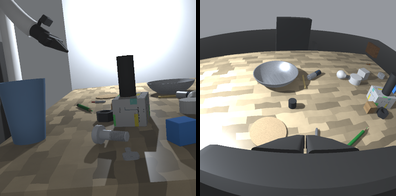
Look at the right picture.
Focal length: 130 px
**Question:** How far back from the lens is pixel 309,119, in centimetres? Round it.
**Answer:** Roughly 37 centimetres.

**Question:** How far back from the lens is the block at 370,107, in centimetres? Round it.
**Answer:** Roughly 38 centimetres.

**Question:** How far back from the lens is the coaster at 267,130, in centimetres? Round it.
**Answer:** Roughly 33 centimetres.

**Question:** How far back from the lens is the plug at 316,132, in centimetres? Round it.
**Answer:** Roughly 33 centimetres.

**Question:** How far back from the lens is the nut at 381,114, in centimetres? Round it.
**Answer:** Roughly 38 centimetres.

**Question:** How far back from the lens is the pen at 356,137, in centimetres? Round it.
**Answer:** Roughly 32 centimetres.

